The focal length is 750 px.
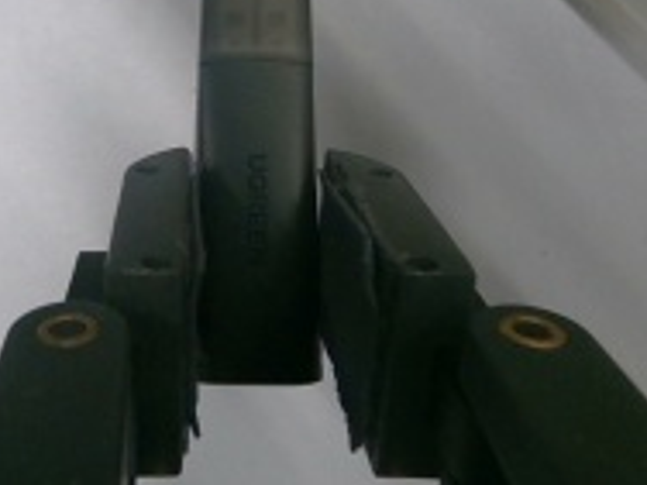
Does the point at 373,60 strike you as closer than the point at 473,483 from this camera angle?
No

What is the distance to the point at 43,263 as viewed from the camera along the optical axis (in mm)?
151

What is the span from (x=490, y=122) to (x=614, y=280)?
0.132 feet

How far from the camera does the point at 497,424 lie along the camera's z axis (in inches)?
2.67

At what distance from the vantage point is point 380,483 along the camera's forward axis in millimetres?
151

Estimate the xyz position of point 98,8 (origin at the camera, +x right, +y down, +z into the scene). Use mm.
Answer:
(-51, -53, 161)

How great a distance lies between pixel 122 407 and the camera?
60 mm

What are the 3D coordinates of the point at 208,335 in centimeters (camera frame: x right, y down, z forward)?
(-1.4, 1.1, 9.1)

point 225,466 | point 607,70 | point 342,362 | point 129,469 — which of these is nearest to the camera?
point 129,469

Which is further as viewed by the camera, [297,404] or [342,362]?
[297,404]

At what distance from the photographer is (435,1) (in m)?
0.169

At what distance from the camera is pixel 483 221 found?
6.36 inches

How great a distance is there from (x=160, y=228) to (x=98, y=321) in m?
0.014

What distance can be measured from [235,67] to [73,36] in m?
0.087

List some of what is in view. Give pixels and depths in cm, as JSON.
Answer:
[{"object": "small black USB-style dongle", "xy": [256, 70], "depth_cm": 8.9}]

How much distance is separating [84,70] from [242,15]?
0.081 metres

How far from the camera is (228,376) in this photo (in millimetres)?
91

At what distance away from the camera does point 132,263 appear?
0.243ft
